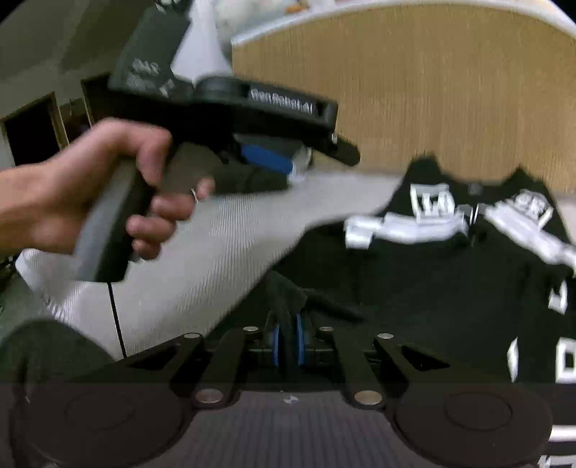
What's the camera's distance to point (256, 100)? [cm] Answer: Approximately 15.7 centimeters.
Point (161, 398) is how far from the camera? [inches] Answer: Approximately 2.0 inches.
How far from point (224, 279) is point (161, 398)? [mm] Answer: Approximately 425 millimeters.
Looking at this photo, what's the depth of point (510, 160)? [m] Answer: Approximately 0.351 meters.
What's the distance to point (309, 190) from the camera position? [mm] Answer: Approximately 588 millimeters.
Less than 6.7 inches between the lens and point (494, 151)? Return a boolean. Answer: False
